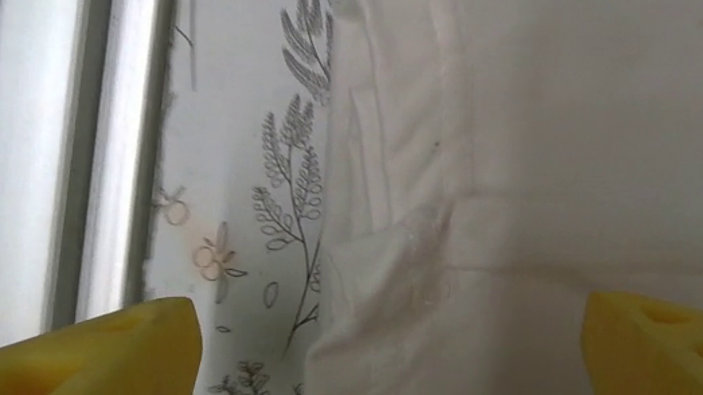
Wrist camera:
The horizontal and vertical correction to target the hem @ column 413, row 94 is 0.2 in to the right and 0.9 in up.
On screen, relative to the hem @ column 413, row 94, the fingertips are lower.
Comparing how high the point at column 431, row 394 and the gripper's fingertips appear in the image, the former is lower.
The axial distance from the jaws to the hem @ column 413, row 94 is 2.0 in.
